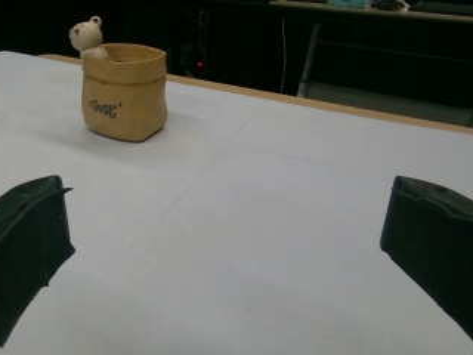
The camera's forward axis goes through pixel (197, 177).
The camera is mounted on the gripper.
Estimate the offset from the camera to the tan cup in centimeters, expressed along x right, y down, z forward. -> -6.6, -7.0, 28.8
